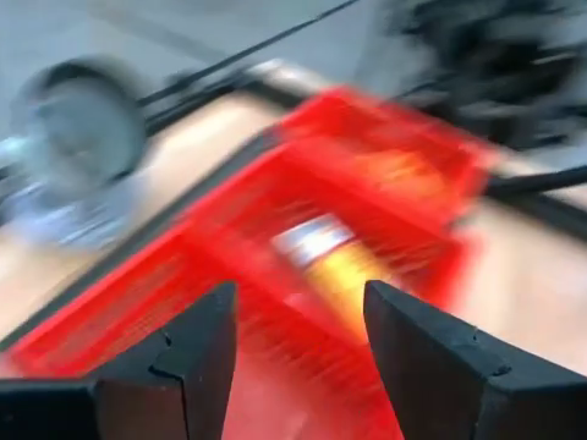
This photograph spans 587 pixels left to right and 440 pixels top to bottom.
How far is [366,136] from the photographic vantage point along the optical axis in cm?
39.8

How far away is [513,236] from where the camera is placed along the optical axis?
0.60m

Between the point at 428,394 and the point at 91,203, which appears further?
the point at 91,203

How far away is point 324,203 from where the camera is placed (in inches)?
12.48

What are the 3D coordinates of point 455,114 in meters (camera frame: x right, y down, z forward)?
(0.168, -0.110, 0.425)

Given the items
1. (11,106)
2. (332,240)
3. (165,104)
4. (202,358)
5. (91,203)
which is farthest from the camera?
(11,106)

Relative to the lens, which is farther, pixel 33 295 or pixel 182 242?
pixel 33 295

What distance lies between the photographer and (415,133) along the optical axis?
37.3cm

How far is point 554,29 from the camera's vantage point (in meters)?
0.42

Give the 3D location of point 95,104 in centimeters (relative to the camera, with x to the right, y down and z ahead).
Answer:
(-19.8, -11.6, 38.3)

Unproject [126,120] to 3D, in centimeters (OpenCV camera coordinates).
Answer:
(-16.7, -10.0, 38.6)

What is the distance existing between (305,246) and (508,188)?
1.540 ft

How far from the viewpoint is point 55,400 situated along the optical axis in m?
0.03

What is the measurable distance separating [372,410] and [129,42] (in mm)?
3340

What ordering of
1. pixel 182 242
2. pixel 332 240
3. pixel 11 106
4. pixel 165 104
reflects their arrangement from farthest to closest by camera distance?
pixel 11 106
pixel 165 104
pixel 332 240
pixel 182 242

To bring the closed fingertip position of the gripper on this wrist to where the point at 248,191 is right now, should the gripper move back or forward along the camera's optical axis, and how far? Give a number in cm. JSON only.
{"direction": "forward", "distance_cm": 17.1}

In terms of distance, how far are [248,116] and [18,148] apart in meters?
0.41

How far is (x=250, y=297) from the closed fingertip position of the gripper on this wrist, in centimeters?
13.2

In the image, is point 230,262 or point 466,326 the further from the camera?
point 230,262

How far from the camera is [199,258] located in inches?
9.16

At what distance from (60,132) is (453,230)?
37.3cm

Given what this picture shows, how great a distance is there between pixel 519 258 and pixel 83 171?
565mm

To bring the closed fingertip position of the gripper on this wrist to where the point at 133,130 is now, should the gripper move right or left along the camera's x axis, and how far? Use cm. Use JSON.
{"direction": "left", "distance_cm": 16.2}

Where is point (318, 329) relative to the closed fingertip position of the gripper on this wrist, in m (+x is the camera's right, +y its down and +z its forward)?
(0.011, 0.041, 0.112)

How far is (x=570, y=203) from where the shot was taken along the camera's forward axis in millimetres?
658

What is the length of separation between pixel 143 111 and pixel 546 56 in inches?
15.90

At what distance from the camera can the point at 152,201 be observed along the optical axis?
506 millimetres
